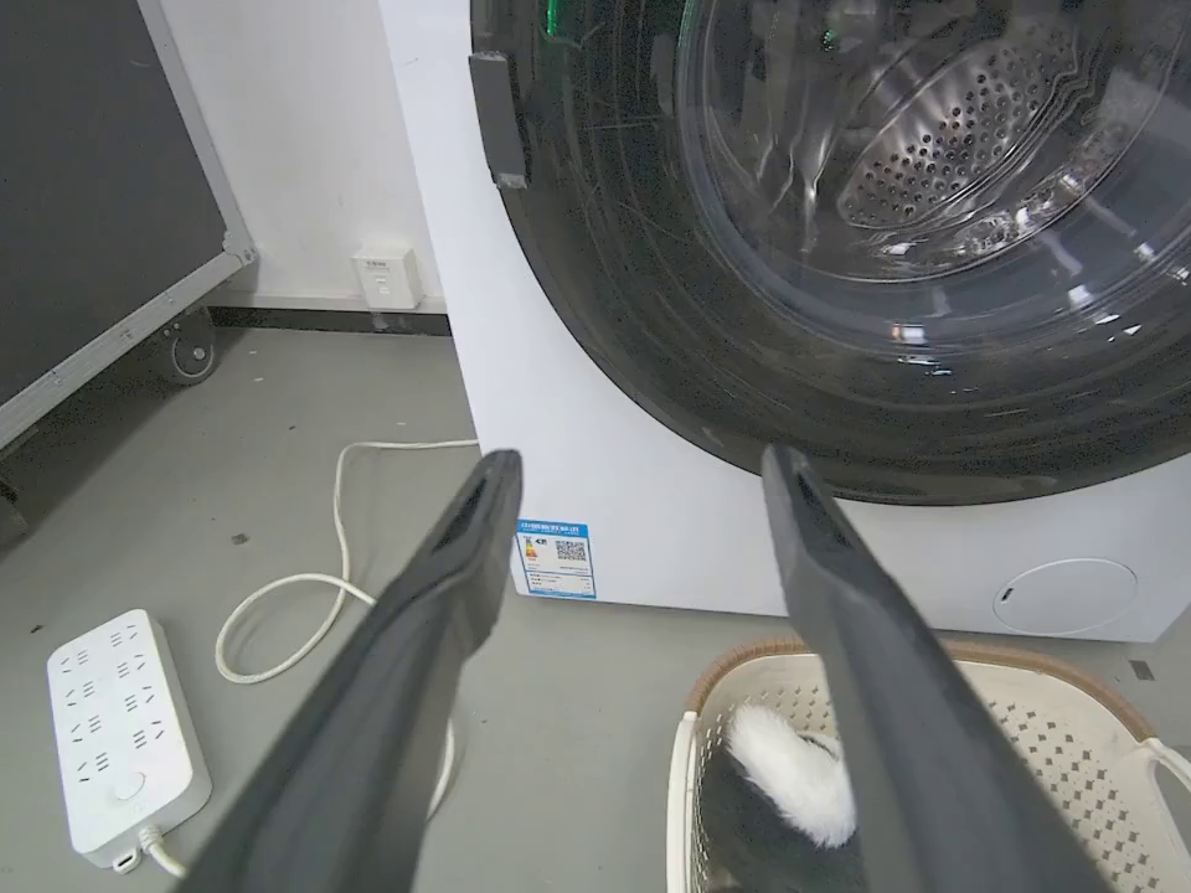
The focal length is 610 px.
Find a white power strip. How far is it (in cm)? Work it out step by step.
Position in the image: (137, 783)
Opposite edges: (59, 755), (195, 735)
Apparent size = √((195 − 59)² + (755 − 735)²) = 137 px
Real size ≈ 11.5 cm
Distance = focal length × real size ÷ apparent size = 610 × 11.5 ÷ 137 = 51.2 cm
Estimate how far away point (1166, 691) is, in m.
0.537
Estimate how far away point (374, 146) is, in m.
0.879
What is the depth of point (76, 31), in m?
0.680
